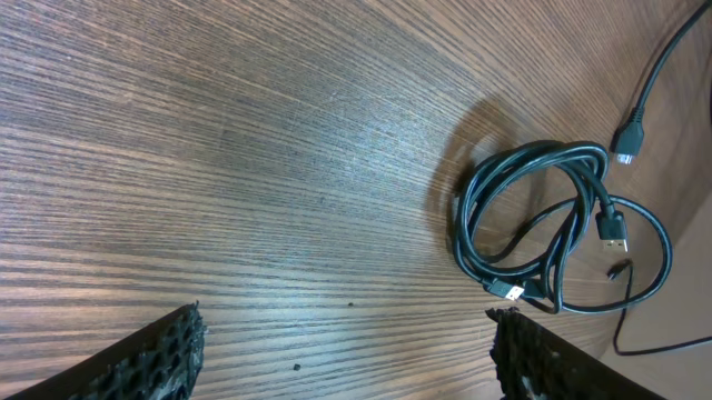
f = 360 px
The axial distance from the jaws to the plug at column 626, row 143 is 0.257 meters.
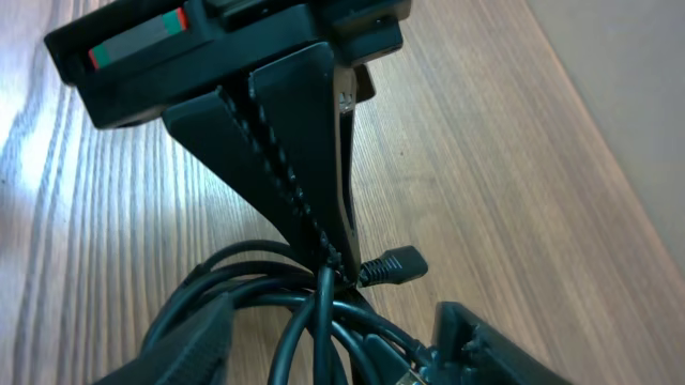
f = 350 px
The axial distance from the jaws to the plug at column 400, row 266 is 0.046 meters.
